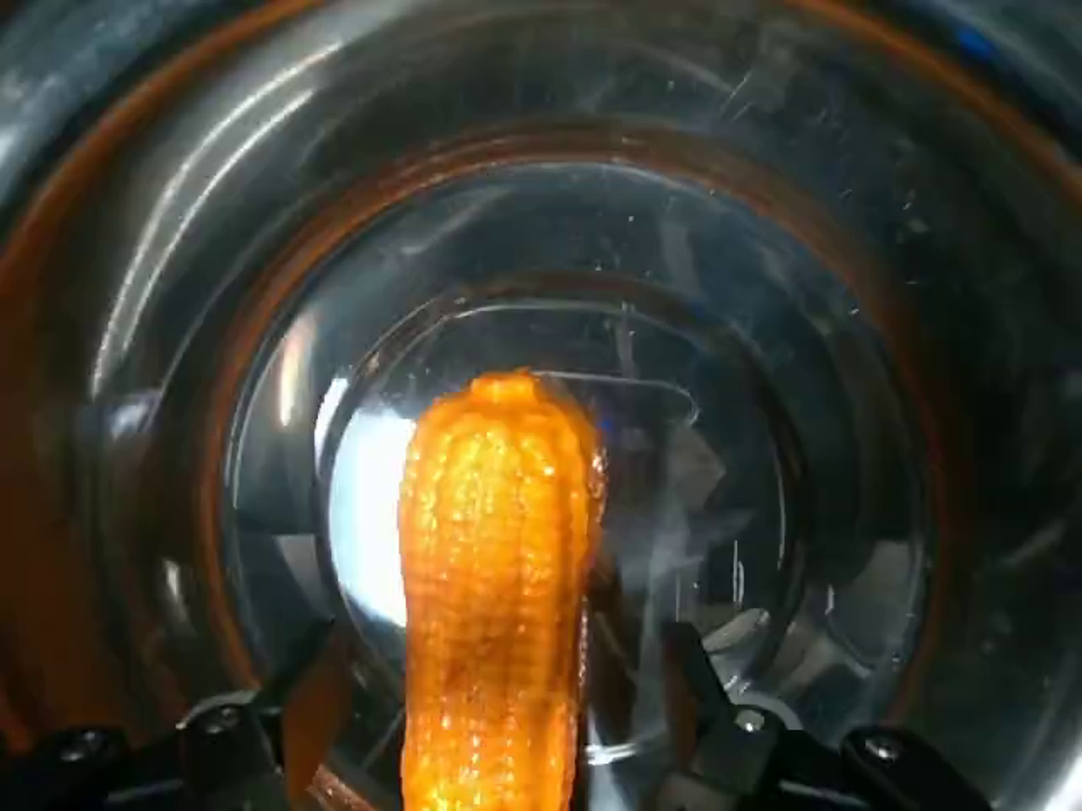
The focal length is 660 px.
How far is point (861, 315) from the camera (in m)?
0.172
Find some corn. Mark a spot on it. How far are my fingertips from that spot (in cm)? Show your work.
Where the fingertips would meet: pixel (507, 637), depth ≈ 15.6 cm
Corn: pixel (501, 497), depth ≈ 13.5 cm
Forward = object depth − fingertip depth = 13.5 − 15.6 = -2.1 cm
Right of the fingertips ≈ 0.0 cm
Down from the fingertips ≈ -3.6 cm
Distance = √(forward² + right² + down²) = √((-2.1)² + 0.0² + (-3.6)²) = 4.2 cm
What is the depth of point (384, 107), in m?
0.154
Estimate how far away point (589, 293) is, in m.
0.183
